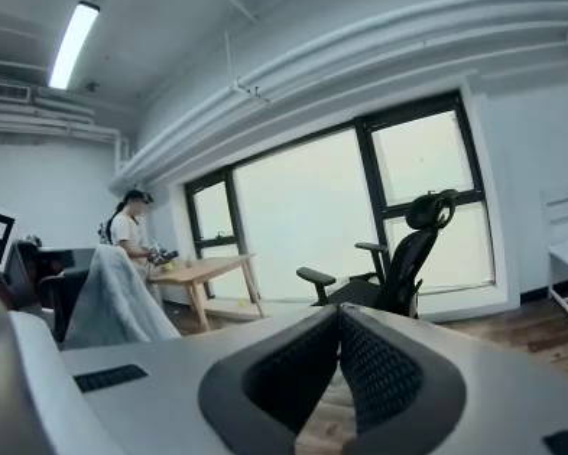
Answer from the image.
Q1. what's the real distance pixel (201, 142) to pixel (214, 88)
Tell me briefly.
A1. 0.63m

Q2. Work out how far pixel (214, 88) is from the camera's viewpoint. Tell me briefly.
A2. Somewhere near 2.11m.

Q3. which is deeper pixel (495, 200) or pixel (201, 142)
Tell me briefly.
A3. Probably pixel (201, 142).

Q4. Quick one: pixel (187, 166) or pixel (435, 137), which is farther out from the camera? Tell me briefly.
A4. That would be pixel (187, 166).

Q5. How far is pixel (435, 137) away from pixel (310, 113)? Tell me briefly.
A5. Just about 1.11m.

